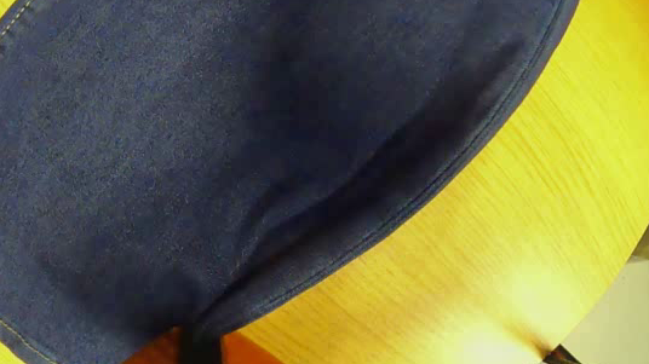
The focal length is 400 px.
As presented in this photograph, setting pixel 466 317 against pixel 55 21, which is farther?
pixel 466 317

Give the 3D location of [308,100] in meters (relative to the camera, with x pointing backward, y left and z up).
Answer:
(-0.127, 0.005, 0.030)

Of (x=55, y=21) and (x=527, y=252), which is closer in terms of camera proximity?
(x=55, y=21)

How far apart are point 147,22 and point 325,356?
15.4 cm

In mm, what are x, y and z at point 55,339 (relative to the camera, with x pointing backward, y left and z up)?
(-115, 101, -74)

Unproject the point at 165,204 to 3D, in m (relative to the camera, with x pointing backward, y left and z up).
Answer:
(-0.121, 0.053, -0.009)

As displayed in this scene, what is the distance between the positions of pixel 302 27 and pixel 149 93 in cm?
5.9

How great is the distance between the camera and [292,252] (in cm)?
12.8

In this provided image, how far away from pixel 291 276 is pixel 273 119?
0.195ft

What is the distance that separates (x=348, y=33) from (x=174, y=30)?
61 millimetres

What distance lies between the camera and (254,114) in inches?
4.89

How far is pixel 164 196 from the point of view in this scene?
0.396 ft

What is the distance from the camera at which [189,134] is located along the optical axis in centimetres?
12.1

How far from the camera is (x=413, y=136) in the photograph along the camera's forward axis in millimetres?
132

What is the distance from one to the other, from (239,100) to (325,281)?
0.075 meters

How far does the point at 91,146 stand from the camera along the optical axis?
11.5 cm

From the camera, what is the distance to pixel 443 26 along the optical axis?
0.432 feet

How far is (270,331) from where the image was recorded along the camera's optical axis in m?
0.130

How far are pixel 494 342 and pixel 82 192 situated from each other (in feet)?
0.597

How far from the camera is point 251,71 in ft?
0.404
